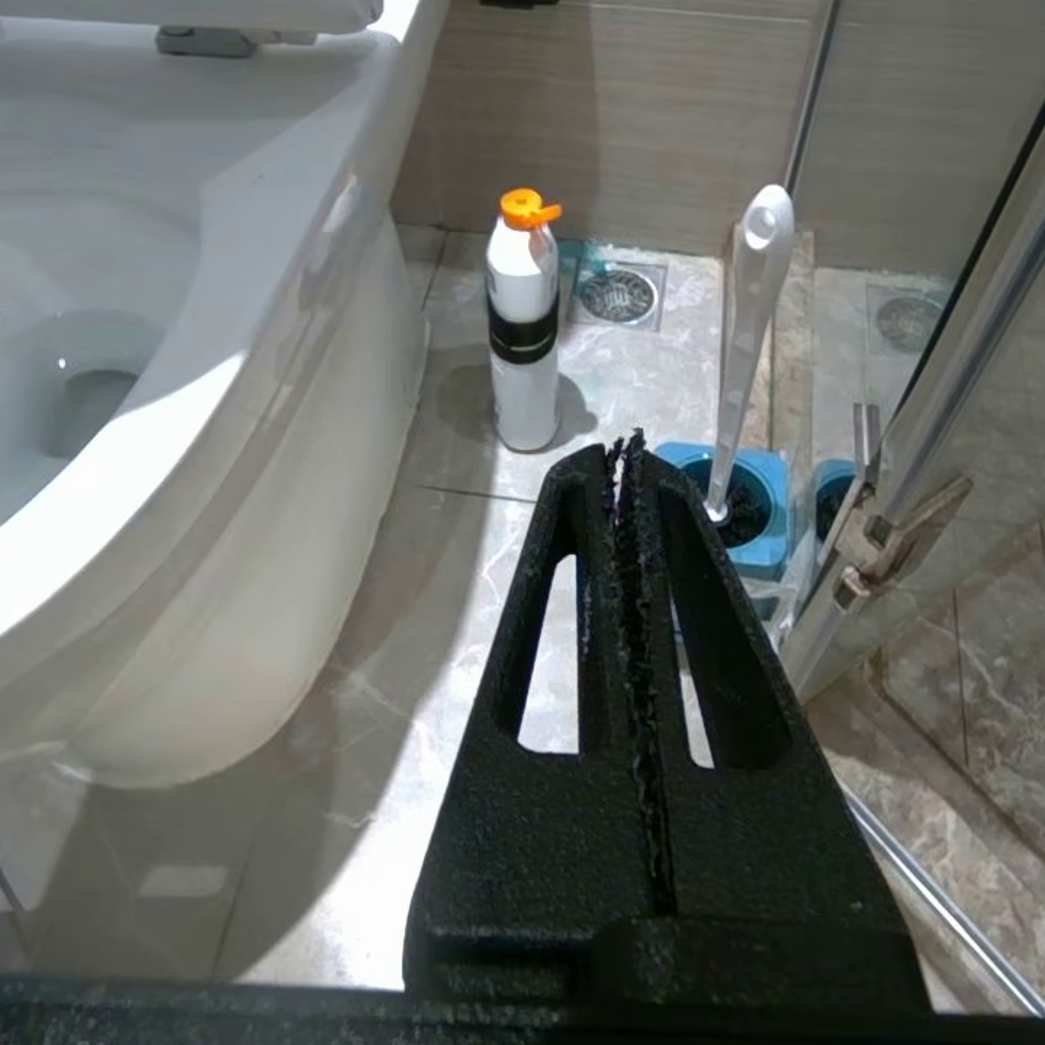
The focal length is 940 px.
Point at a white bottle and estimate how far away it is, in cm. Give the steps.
Location: (521, 327)
Edge pixels: (486, 319), (559, 320)
Size in the image = sqrt((559 - 486)^2 + (320 - 319)^2) = 73 px
Physical size ≈ 5.5 cm
Distance = focal length * physical size / size in the image = 940 * 5.5 / 73 = 70.8 cm
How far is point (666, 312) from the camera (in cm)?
92.9
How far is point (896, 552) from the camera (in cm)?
46.3
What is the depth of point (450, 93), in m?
0.865
